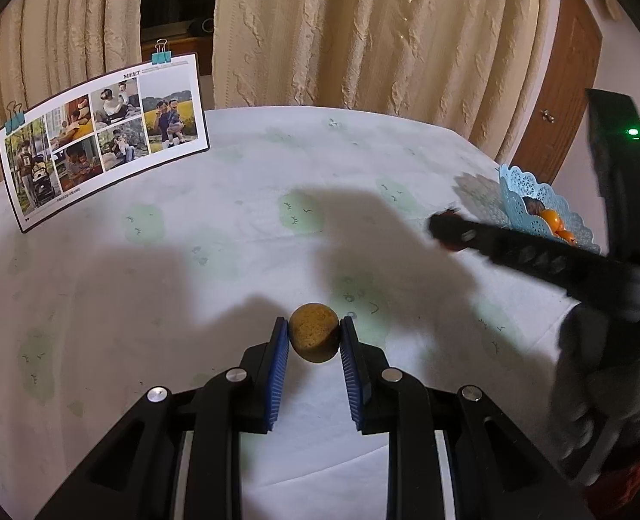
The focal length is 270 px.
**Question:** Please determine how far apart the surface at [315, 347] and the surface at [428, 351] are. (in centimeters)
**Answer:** 9.7 centimetres

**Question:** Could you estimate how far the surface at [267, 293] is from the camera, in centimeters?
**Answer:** 18.2 centimetres

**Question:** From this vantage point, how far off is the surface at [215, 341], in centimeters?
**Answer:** 15.1 centimetres

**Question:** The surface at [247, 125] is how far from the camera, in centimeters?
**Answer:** 37.3 centimetres

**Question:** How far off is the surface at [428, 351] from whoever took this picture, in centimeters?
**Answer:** 16.7 centimetres

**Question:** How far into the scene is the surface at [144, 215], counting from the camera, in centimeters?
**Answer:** 21.7 centimetres

